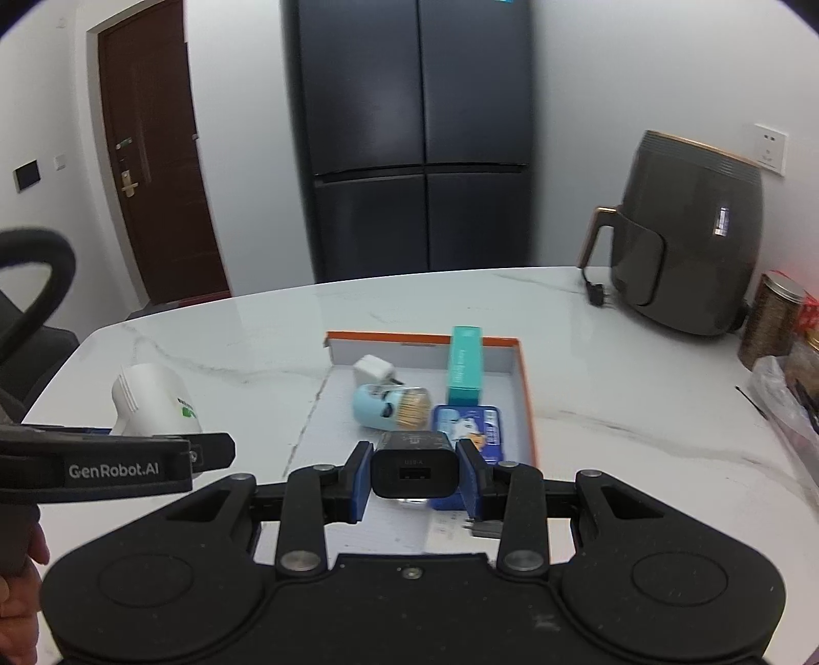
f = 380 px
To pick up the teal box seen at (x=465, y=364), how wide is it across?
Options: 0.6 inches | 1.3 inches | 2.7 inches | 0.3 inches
1.3 inches

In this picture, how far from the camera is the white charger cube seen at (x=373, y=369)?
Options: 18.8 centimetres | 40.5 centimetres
40.5 centimetres

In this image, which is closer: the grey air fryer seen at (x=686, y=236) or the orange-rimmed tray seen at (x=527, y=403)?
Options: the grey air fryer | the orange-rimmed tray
the orange-rimmed tray

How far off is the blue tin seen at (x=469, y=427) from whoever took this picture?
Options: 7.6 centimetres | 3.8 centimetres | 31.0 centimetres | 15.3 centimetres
31.0 centimetres

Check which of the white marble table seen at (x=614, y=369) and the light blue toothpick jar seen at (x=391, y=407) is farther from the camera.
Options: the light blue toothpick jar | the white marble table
the white marble table

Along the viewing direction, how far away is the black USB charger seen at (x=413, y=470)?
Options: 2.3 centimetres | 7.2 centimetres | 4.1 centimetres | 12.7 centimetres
12.7 centimetres

